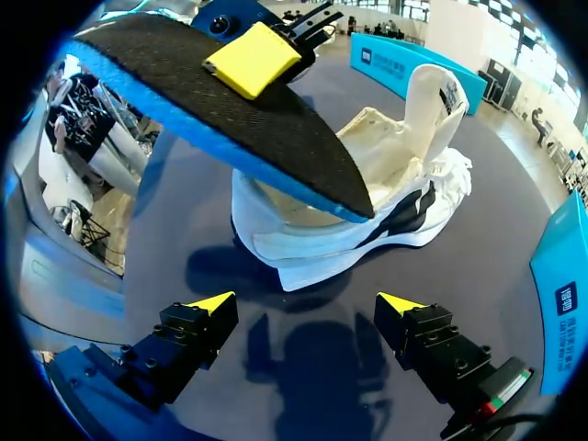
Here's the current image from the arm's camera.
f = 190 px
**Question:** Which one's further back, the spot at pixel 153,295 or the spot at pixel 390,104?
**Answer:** It would be the spot at pixel 390,104.

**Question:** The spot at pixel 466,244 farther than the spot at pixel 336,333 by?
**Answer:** It's 1.1 in deeper.

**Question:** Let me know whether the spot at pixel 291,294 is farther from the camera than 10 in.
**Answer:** no

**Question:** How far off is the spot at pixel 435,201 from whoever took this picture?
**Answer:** Roughly 6.3 in from the viewpoint.

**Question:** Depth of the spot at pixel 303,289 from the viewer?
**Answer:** The camera is 7.2 in from the spot at pixel 303,289.

